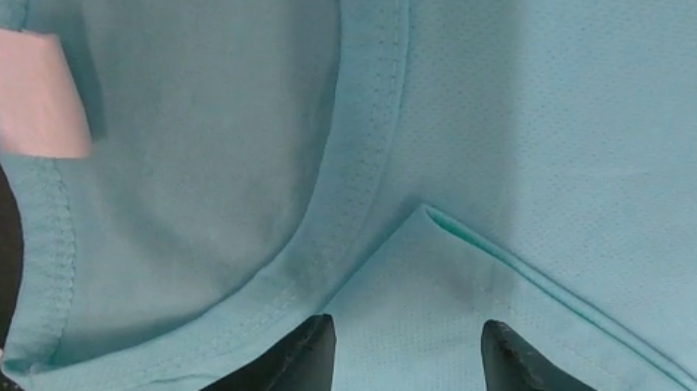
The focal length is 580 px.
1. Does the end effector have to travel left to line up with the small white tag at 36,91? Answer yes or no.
yes
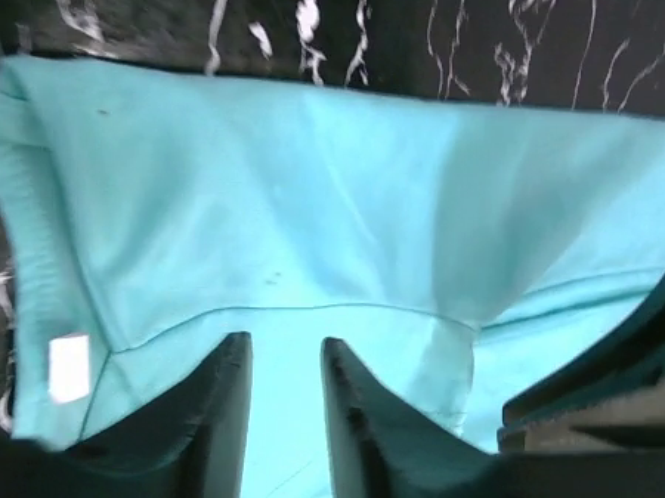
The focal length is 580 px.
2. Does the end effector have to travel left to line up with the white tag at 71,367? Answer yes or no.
yes
